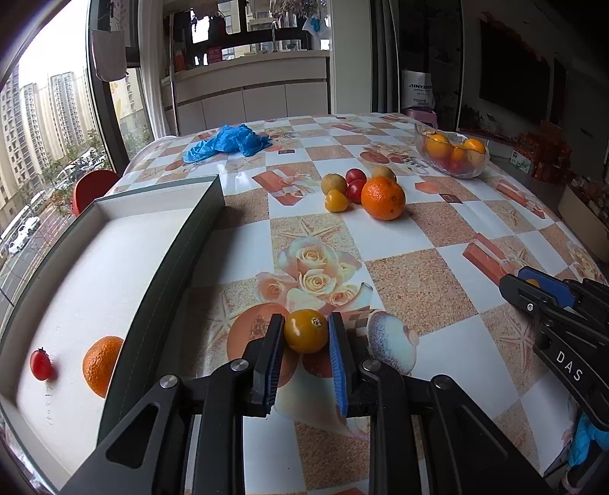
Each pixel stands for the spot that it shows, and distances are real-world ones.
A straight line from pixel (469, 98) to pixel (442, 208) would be 2705 mm long.
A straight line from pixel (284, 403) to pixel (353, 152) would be 336 mm long.
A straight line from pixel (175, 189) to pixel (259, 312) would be 175 mm long.
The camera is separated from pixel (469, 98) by 1600 mm.
